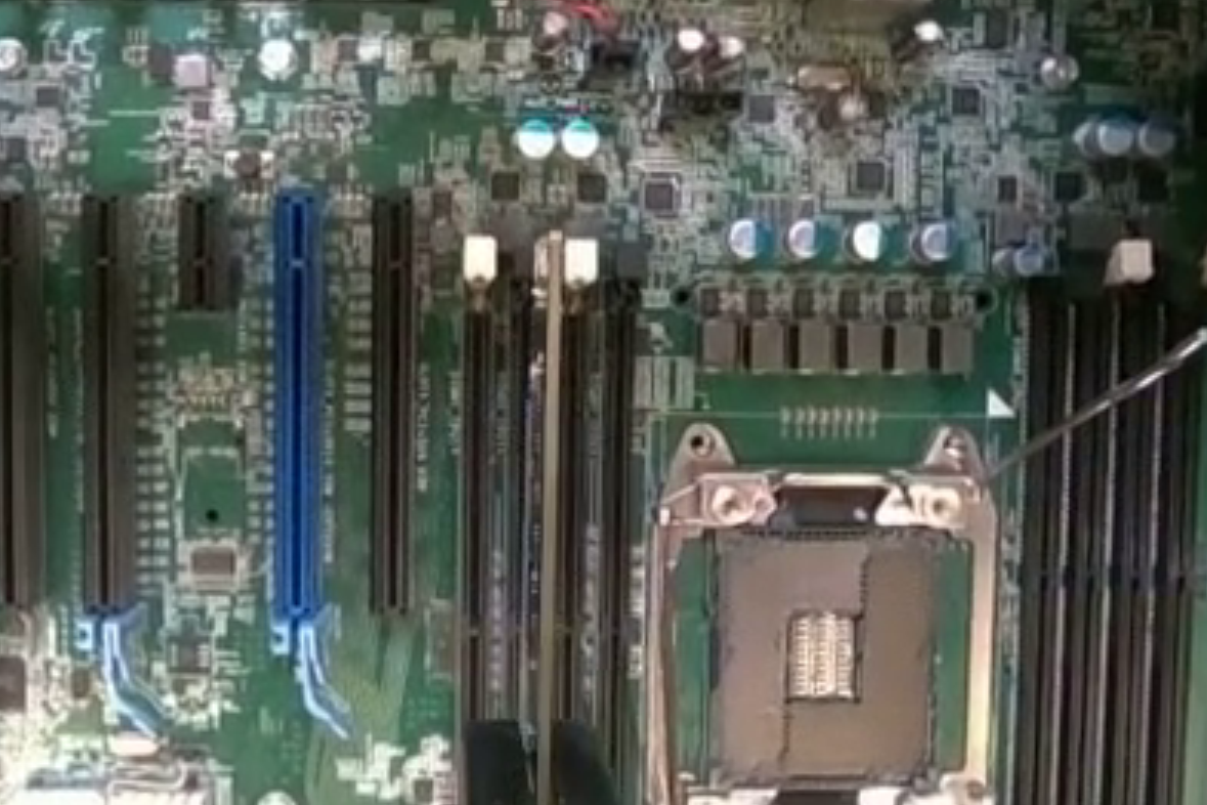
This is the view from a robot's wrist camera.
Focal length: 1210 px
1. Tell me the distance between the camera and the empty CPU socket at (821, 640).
267 millimeters
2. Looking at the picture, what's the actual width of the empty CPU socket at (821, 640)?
48 millimeters
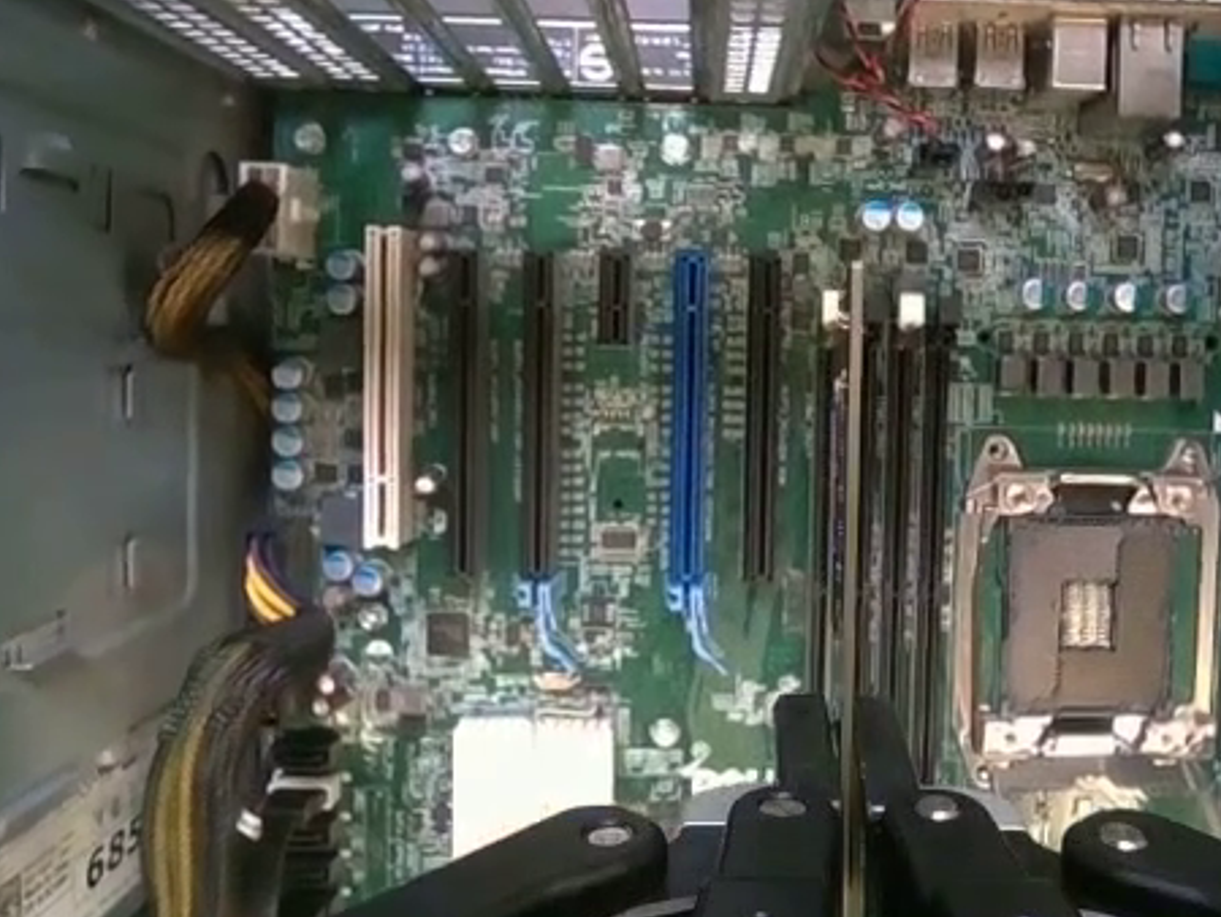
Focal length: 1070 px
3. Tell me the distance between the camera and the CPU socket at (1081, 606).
308 millimeters
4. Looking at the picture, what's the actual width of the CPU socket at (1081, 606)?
78 millimeters
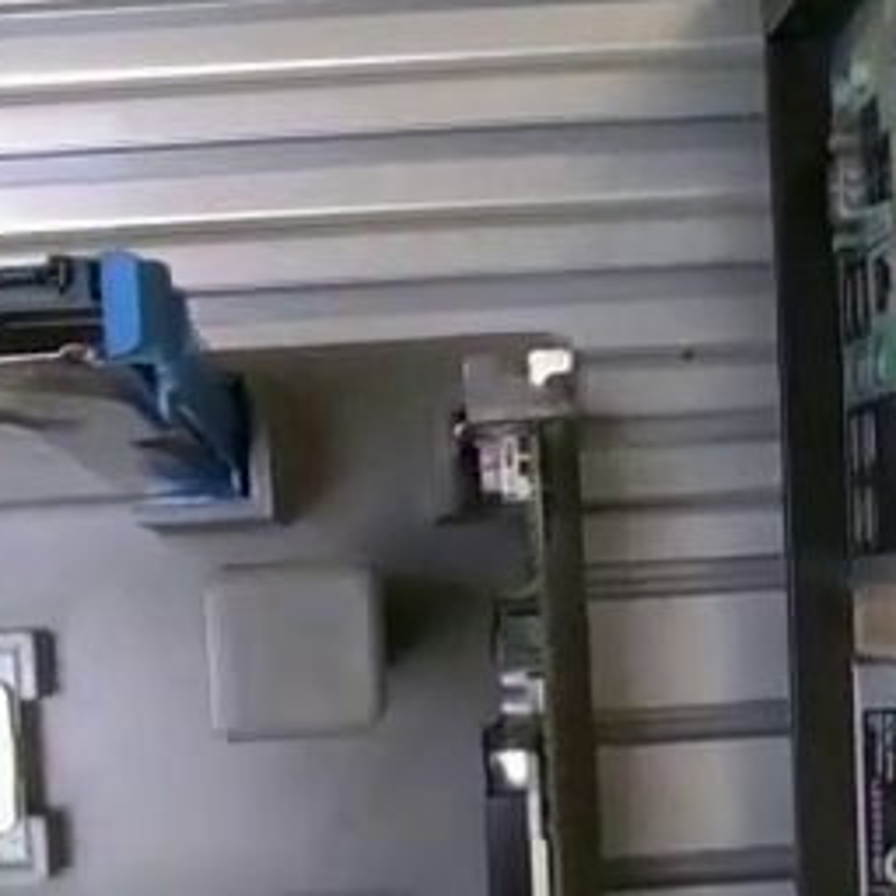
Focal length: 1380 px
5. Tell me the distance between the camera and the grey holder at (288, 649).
223 millimeters
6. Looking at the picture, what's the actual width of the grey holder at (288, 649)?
29 millimeters
